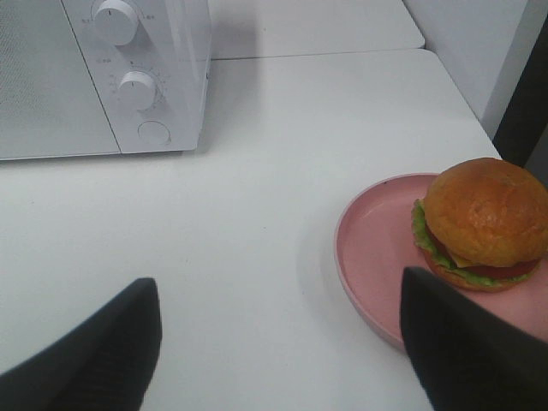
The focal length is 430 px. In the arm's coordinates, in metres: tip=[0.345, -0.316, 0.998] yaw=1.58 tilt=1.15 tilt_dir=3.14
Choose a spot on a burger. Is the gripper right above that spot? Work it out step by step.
Burger: at (481, 224)
Spot straight below the gripper: below the picture
Error right in the picture ≈ 0.158 m
Error up in the picture ≈ 0.139 m
Picture right, in the arm's axes = (cos(yaw), sin(yaw)) = (cos(1.58), sin(1.58)) = (-0.009, 1.000)
Picture up, in the arm's axes = (-sin(yaw), cos(yaw)) = (-1.000, -0.009)
Move = error right * picture right + error up * picture up = 0.158 * (-0.009, 1.000) + 0.139 * (-1.000, -0.009) = (-0.140, 0.157) m
New position = tip + move = (0.345, -0.316) + (-0.140, 0.157) = (0.205, -0.159) m
Distance to move = sqrt((-0.140)^2 + 0.157^2) = 0.210 m
Lined up (within 0.02 m)? 0.210 >= 0.02, so no
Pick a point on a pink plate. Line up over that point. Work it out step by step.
Pink plate: at (375, 257)
Spot straight below the gripper: below the picture
Error right in the picture ≈ 0.110 m
Error up in the picture ≈ 0.179 m
Picture right, in the arm's axes = (cos(yaw), sin(yaw)) = (cos(1.58), sin(1.58)) = (-0.009, 1.000)
Picture up, in the arm's axes = (-sin(yaw), cos(yaw)) = (-1.000, -0.009)
Move = error right * picture right + error up * picture up = 0.110 * (-0.009, 1.000) + 0.179 * (-1.000, -0.009) = (-0.180, 0.108) m
New position = tip + move = (0.345, -0.316) + (-0.180, 0.108) = (0.165, -0.208) m
Distance to move = sqrt((-0.180)^2 + 0.108^2) = 0.210 m
Lined up to begin with (within 0.02 m)? 0.210 >= 0.02, so no
